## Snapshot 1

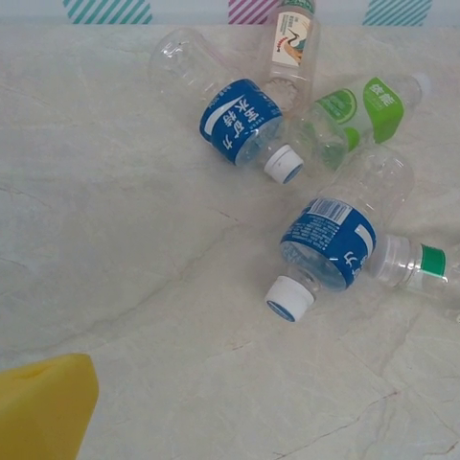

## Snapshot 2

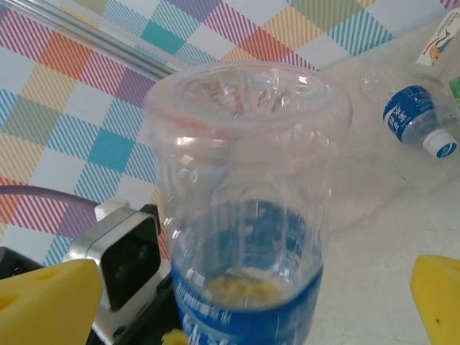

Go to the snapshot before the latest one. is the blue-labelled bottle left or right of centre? right
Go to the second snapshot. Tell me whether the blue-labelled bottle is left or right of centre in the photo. right
